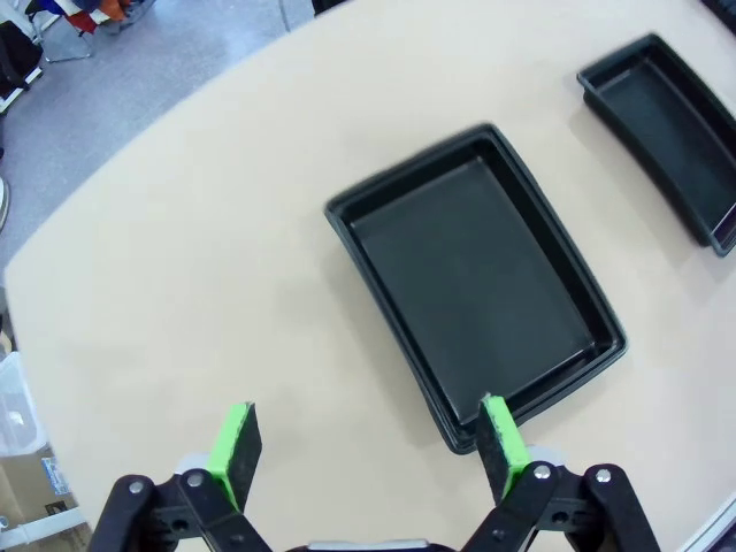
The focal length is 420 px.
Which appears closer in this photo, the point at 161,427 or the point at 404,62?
the point at 161,427

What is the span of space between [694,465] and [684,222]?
0.665ft

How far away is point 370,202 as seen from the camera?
29.0 centimetres

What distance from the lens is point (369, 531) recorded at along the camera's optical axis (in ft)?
0.865

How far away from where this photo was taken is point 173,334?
306 mm

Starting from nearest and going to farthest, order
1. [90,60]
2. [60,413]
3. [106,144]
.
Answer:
[60,413], [106,144], [90,60]

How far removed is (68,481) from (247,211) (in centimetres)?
32.0

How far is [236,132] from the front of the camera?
332 mm

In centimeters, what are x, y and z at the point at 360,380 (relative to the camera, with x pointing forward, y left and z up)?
(28.4, 0.6, -6.9)

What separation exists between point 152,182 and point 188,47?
1.481 m

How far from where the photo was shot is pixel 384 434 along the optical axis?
27.6cm

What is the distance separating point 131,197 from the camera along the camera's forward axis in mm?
335

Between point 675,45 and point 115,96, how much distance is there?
1856 millimetres

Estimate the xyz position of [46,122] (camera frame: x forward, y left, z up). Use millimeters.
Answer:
(1445, 1542, 762)

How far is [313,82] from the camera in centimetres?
33.2

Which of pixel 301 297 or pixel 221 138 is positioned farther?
pixel 221 138

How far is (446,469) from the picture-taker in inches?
10.48

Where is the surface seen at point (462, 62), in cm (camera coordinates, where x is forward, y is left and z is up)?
(31.9, -8.2, 18.9)

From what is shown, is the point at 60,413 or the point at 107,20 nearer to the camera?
the point at 60,413

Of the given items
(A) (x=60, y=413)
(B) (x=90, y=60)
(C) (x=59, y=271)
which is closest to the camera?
(A) (x=60, y=413)

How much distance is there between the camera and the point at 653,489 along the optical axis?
0.789 feet

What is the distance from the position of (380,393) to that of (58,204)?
1714mm

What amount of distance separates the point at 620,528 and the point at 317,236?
27.0 centimetres
